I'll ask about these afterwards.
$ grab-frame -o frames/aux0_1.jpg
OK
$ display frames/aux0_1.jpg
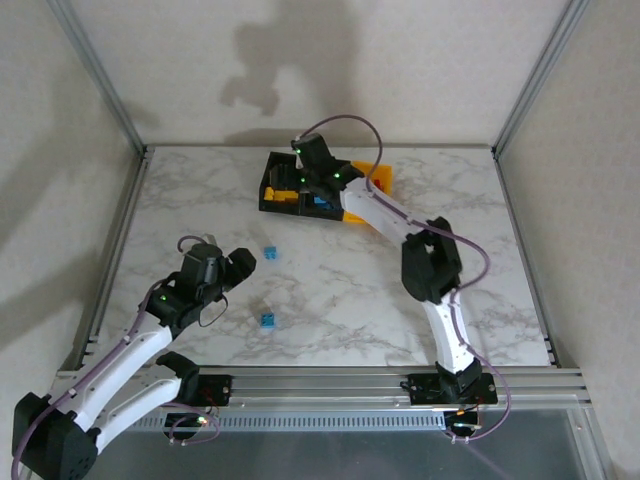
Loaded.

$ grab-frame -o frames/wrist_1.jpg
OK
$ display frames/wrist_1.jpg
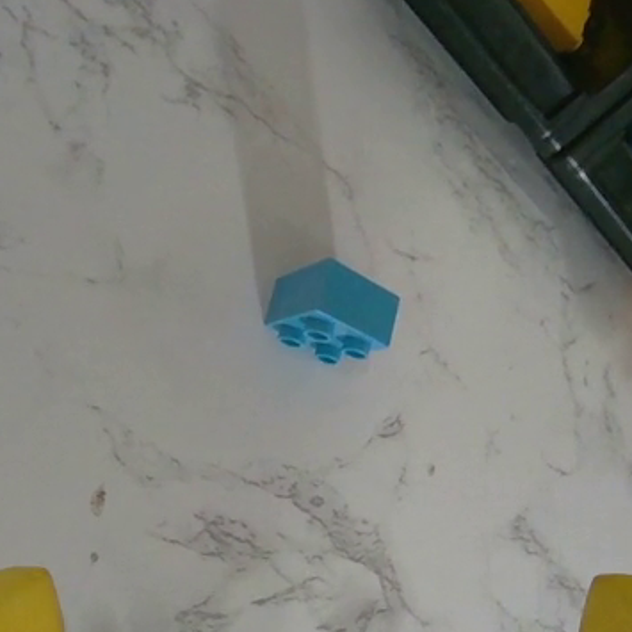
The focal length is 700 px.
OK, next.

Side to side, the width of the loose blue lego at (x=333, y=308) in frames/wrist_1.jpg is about 0.044 m.
